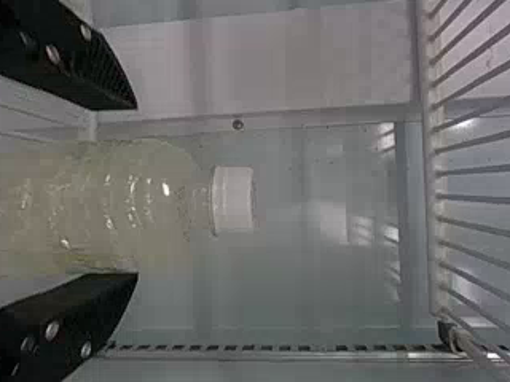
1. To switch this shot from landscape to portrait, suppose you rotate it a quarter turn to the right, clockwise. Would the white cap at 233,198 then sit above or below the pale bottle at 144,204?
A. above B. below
B.
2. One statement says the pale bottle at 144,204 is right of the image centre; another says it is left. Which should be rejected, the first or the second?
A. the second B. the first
B.
